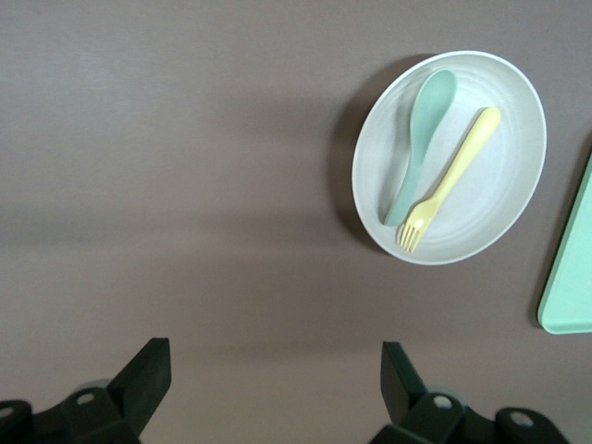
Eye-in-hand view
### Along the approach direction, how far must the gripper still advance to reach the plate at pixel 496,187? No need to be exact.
Approximately 22 centimeters

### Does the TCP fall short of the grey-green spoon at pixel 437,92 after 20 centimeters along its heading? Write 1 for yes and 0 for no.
0

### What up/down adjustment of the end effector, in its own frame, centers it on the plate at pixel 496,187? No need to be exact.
Up 8 centimeters

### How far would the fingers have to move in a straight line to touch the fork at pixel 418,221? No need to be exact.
Approximately 25 centimeters

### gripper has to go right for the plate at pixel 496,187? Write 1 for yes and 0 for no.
1

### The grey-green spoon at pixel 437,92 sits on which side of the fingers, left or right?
Right

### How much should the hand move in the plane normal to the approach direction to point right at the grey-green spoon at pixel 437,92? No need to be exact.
Right 13 centimeters and up 17 centimeters

